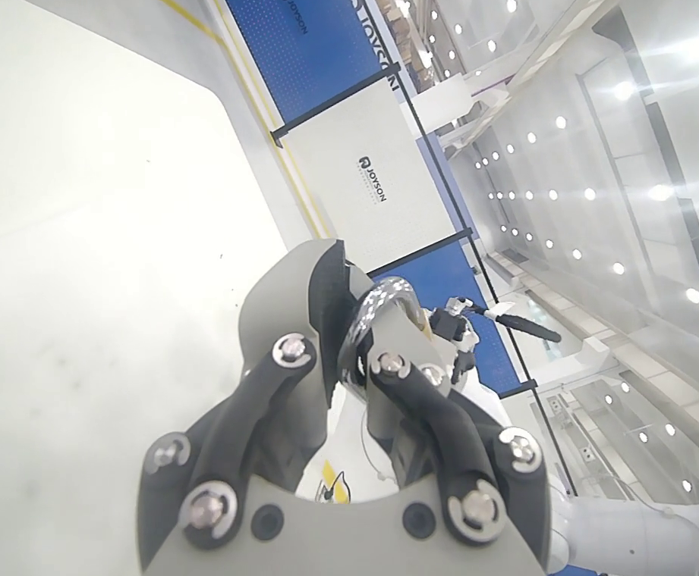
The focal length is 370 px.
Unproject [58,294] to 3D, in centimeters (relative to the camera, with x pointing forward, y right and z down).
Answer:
(24.1, -19.7, 0.5)

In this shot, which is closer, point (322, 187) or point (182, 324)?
point (182, 324)

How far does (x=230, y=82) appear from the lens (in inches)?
104.03

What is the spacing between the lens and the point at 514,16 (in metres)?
4.620

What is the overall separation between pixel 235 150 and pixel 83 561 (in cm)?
56.4

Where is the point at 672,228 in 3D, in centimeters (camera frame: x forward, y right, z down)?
(423.8, 401.3, -73.0)

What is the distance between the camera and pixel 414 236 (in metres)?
3.045

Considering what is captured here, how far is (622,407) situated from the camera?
217.48 inches

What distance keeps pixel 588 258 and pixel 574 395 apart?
233.8 cm

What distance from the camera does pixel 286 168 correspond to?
3.103 metres

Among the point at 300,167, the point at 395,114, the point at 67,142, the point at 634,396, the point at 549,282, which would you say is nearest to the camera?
the point at 67,142

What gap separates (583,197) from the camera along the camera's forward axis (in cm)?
544.7

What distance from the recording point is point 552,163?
5.746m

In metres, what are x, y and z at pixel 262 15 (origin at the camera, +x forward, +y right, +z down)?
(2.730, -0.695, -2.158)

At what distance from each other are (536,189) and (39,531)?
7.350m

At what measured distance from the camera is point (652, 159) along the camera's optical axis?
411.6 cm

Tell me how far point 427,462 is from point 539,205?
7.413 m

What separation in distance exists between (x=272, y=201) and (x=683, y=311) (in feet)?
17.858

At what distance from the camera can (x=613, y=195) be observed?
4888 mm

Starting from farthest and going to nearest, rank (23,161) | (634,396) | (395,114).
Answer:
(634,396) → (395,114) → (23,161)

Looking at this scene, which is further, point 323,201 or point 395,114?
point 323,201

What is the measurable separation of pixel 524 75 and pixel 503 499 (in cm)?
628.1

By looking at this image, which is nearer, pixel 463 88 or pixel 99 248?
pixel 99 248
